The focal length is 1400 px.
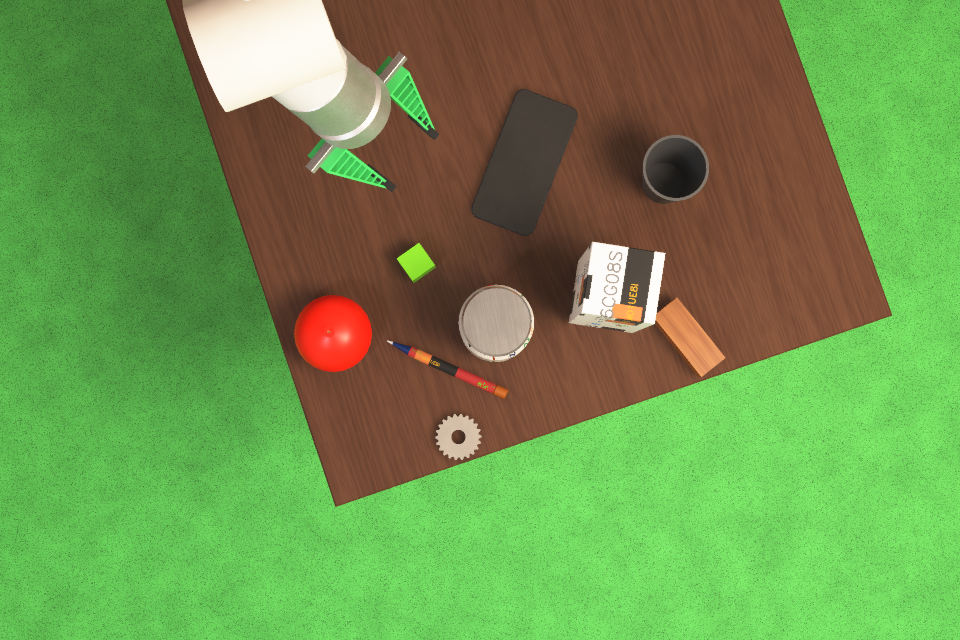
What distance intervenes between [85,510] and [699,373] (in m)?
1.095

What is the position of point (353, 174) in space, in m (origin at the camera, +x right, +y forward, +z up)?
(-0.114, 1.259, 0.131)

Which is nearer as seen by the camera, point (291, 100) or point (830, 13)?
point (291, 100)

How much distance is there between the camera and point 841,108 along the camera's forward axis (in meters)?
2.204

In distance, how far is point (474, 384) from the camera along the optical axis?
1.540 m

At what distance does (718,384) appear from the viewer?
85.86 inches

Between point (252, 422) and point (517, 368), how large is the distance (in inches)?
29.51

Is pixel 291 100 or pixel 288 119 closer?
pixel 291 100

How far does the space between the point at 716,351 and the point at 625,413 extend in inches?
26.14

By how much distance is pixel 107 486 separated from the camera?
2173 millimetres

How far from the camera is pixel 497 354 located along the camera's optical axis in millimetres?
1422

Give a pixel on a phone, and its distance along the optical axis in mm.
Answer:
[524,162], 1554 mm

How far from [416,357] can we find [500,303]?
0.158 metres

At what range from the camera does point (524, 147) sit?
5.102ft

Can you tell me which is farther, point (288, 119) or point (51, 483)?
point (51, 483)

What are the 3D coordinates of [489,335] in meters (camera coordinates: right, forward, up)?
(0.010, 1.423, -0.016)

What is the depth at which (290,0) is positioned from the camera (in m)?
1.034

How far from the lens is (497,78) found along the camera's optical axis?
1.568 m

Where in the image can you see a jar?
(496, 323)
